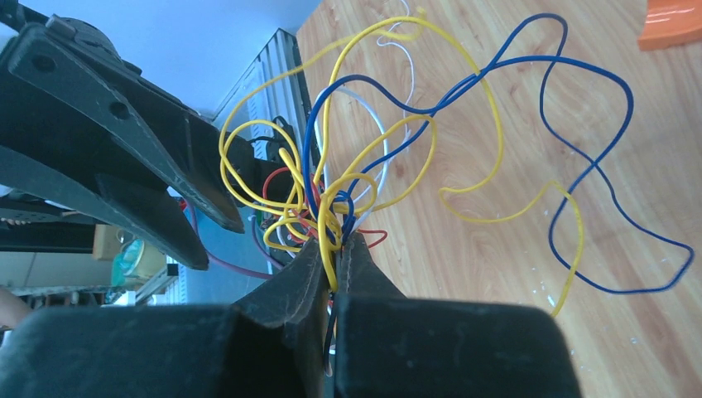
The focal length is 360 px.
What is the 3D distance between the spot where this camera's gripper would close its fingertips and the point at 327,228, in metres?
0.03

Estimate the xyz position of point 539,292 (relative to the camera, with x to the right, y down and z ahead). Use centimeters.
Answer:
(15.5, 7.7, 28.6)

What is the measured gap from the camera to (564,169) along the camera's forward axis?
285mm

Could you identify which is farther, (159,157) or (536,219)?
(536,219)

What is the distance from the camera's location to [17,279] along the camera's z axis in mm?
3232

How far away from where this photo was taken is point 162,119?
0.20 m

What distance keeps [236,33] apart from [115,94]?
1.801 feet

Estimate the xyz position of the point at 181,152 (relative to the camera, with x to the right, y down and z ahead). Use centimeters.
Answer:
(-9.3, -2.5, 20.0)

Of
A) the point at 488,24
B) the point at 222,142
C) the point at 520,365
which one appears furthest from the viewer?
the point at 488,24

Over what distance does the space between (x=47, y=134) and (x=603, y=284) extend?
1.178 feet

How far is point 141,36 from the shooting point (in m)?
0.61

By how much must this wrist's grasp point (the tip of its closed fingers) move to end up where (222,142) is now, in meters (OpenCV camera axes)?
(-0.073, -0.052, 0.074)

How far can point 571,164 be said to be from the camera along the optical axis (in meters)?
0.28

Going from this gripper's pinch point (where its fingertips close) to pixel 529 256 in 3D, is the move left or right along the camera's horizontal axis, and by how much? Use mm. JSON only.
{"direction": "right", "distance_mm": 158}

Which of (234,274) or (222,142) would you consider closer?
(222,142)

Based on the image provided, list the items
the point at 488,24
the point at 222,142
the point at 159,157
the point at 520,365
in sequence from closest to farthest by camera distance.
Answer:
the point at 520,365 < the point at 159,157 < the point at 222,142 < the point at 488,24

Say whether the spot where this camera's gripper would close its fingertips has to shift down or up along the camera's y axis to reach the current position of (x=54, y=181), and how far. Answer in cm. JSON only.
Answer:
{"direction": "up", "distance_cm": 2.6}

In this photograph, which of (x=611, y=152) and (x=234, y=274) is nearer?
(x=611, y=152)

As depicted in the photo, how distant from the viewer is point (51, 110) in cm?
17.3

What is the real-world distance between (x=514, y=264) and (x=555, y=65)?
0.568 ft

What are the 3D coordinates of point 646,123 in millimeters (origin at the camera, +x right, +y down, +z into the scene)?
(213, -52, 250)

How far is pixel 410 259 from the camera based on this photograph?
381 mm

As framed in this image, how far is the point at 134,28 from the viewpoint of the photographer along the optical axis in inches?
23.48

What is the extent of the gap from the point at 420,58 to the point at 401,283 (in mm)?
255

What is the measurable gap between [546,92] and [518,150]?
0.175 feet

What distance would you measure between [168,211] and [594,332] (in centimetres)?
30.3

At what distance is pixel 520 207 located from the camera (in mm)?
306
